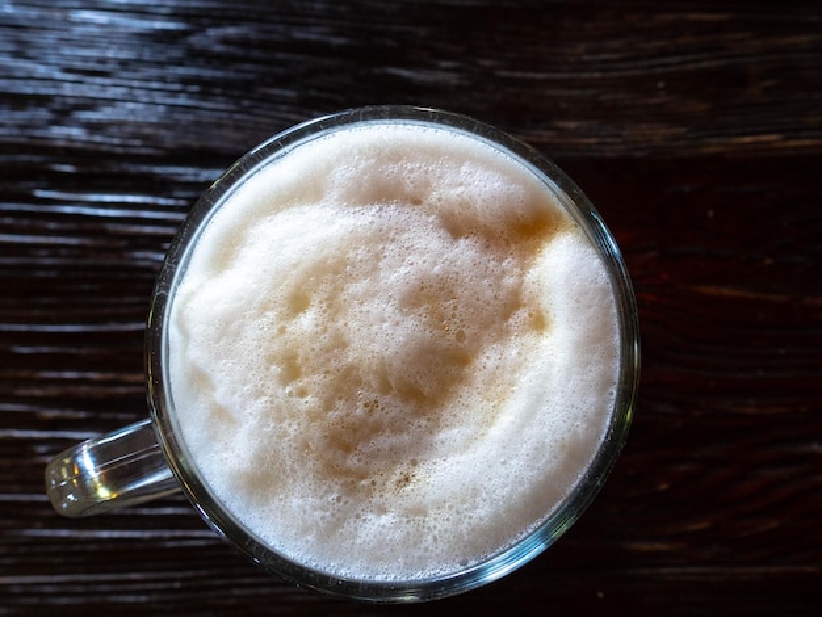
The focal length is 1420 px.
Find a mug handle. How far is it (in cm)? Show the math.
Position in the image: (109, 473)
Edge pixels: (46, 491), (164, 457)
Size in the image = √((164 - 46)² + (491 - 457)²) = 123 px
True size ≈ 2.4 cm
Depth = focal length · true size / size in the image = 1420 · 2.4 / 123 = 27.7 cm
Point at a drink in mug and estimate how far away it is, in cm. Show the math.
Position in the image: (393, 352)
Edge pixels: (290, 576), (495, 131)
Size in the image = √((495 - 290)² + (576 - 131)²) = 490 px
True size ≈ 9.1 cm
Depth = focal length · true size / size in the image = 1420 · 9.1 / 490 = 26.4 cm
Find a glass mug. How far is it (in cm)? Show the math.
Position in the image: (172, 462)
Edge pixels: (51, 489), (624, 278)
Size in the image = √((624 - 51)² + (489 - 278)²) = 611 px
True size ≈ 11.7 cm
Depth = focal length · true size / size in the image = 1420 · 11.7 / 611 = 27.2 cm
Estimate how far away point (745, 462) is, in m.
0.32
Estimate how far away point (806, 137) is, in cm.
33.1
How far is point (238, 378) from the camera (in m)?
0.26
